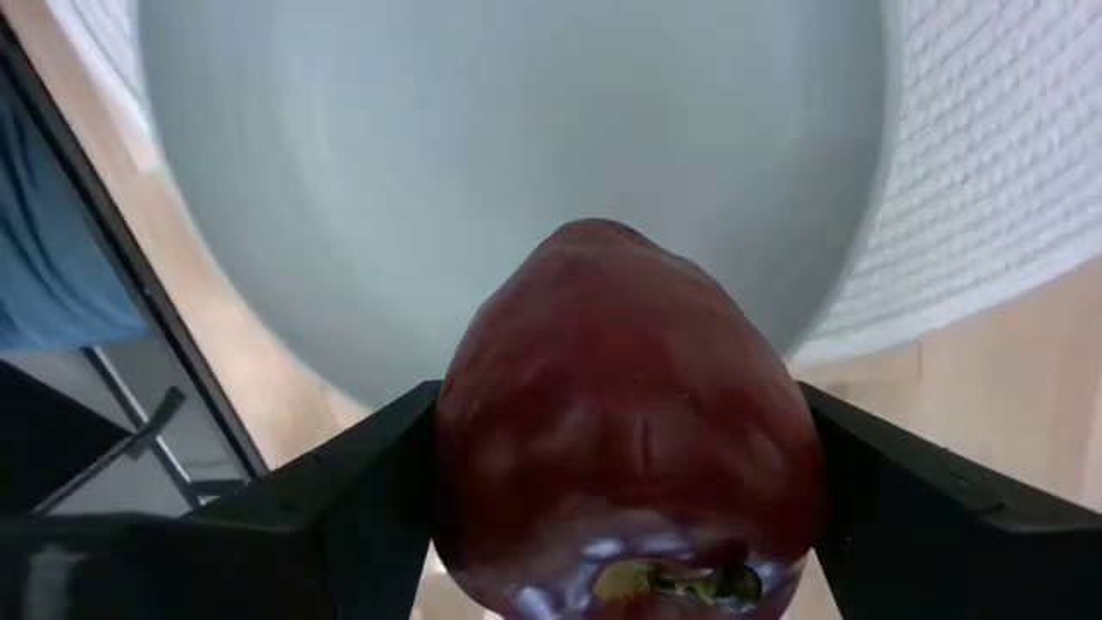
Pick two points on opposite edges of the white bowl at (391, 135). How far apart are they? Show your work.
Real size ≈ 19.8 cm
Edges: (186, 202), (872, 202)
Apparent size = 872 - 186 = 686 px
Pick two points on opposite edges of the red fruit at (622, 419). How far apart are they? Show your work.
Real size ≈ 5.6 cm
Edges: (438, 419), (810, 419)
Apparent size = 810 - 438 = 372 px
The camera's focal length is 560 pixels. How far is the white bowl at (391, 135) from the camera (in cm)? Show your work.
Distance from the camera = focal length × real size / apparent size = 560 × 19.8 / 686 = 16.2 cm
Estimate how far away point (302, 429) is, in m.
0.249
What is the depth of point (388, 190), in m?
0.181
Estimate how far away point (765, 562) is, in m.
0.073
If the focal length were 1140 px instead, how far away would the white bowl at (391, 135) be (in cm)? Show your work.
Distance from the camera = focal length × real size / apparent size = 1140 × 19.8 / 686 = 32.9 cm
